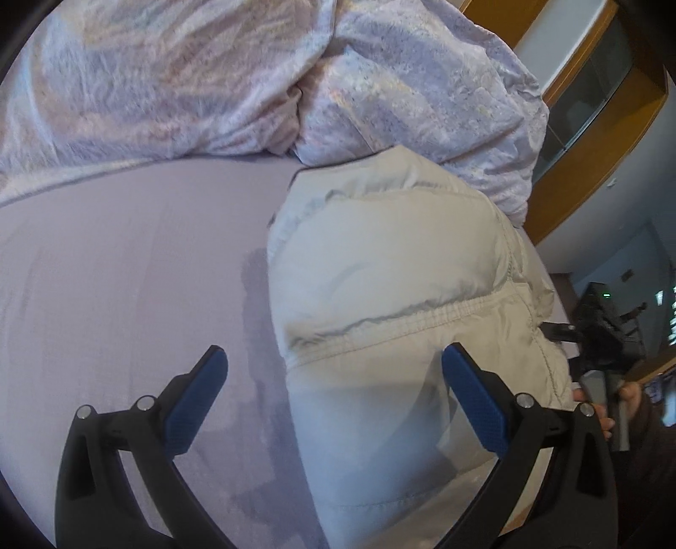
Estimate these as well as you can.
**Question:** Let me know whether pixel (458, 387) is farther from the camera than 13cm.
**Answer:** No

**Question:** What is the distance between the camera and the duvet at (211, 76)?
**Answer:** 19.8cm

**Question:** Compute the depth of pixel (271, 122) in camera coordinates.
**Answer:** 26.3cm

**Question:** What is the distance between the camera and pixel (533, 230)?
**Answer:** 125.6cm

